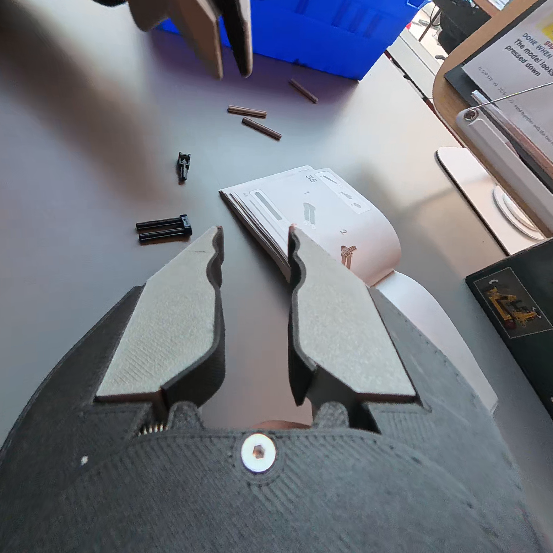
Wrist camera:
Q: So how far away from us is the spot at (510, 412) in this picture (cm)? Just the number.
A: 23.2
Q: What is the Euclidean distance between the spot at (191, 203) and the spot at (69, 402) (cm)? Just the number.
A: 15.6
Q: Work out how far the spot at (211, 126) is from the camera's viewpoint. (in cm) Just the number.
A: 23.4
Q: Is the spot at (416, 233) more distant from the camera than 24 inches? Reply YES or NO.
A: NO.
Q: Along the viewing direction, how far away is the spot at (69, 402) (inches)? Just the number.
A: 2.4
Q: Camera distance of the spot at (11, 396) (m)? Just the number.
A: 0.117
